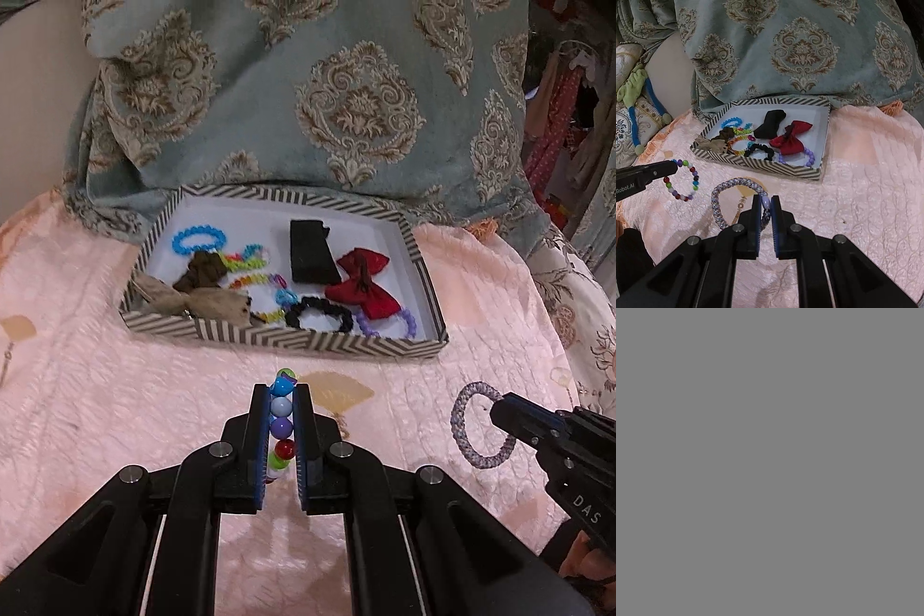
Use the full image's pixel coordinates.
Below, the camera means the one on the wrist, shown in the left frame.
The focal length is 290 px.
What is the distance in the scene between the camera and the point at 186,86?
302 millimetres

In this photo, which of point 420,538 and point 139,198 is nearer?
point 420,538

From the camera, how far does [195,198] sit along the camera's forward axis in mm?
377

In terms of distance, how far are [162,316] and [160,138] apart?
280 millimetres

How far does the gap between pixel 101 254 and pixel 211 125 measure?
0.24 meters

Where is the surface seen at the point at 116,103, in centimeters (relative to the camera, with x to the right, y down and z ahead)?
(-23.9, -27.3, 24.6)

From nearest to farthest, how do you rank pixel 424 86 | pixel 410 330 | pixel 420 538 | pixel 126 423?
pixel 420 538 → pixel 126 423 → pixel 410 330 → pixel 424 86

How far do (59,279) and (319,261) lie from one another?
334 millimetres

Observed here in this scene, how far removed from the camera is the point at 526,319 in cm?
39.1

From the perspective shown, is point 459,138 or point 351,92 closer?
point 351,92

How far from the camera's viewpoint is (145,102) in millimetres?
285

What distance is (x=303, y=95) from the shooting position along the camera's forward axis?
34.6 cm

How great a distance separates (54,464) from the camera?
0.14 m

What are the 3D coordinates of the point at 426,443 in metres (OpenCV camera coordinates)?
(0.113, 0.124, 0.235)

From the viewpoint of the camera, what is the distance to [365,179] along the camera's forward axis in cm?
42.4

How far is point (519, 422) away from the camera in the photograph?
13.4 cm

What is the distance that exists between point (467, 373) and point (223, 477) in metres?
0.31
